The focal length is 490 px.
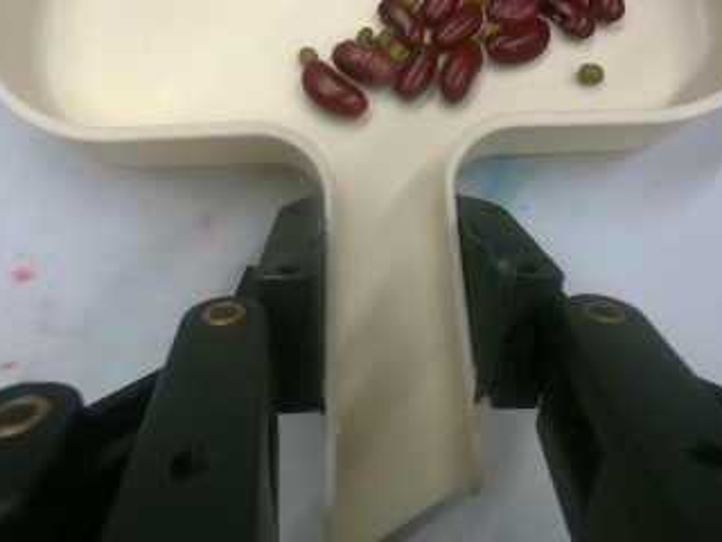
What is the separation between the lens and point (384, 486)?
9.4cm

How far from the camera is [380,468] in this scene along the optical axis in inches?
3.74

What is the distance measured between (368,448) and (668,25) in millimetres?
123

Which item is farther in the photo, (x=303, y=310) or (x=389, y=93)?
(x=389, y=93)

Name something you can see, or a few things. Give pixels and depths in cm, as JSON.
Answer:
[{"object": "beans", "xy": [438, 44], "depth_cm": 11.3}]

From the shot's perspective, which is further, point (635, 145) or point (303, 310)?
point (635, 145)

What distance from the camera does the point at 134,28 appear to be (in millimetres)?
117

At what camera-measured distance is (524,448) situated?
9.6cm

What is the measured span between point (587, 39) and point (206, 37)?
0.304ft

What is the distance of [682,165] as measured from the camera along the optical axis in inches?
4.59

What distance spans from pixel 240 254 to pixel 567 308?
7.2 centimetres

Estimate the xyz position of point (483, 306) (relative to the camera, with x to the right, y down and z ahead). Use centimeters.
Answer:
(2.1, 0.6, 8.5)

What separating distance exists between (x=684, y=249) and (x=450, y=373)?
64 mm

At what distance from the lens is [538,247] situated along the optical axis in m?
0.083

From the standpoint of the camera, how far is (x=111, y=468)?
63 mm

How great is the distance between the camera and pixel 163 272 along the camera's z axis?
0.373ft

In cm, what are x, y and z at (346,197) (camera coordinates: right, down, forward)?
(-0.3, -1.6, 10.7)
